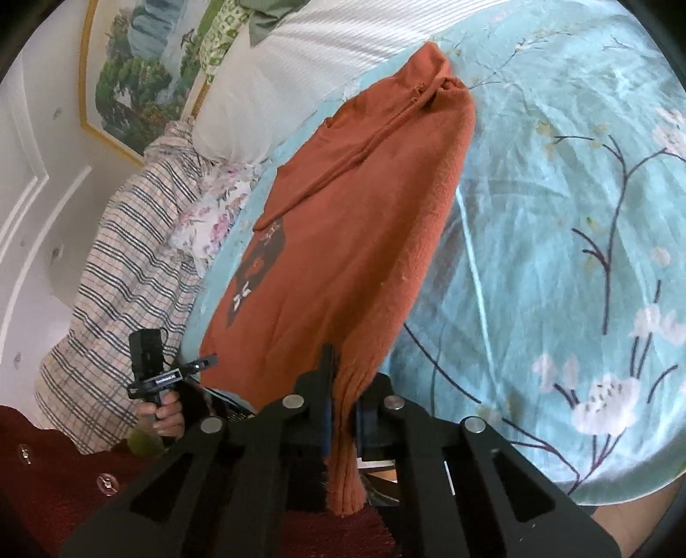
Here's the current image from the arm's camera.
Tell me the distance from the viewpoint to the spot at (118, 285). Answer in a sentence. The camera is 0.555 metres from the spot at (118, 285).
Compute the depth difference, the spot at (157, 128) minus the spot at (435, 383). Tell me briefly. By about 0.865 metres.
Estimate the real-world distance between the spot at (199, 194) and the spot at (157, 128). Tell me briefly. Around 0.660 metres.
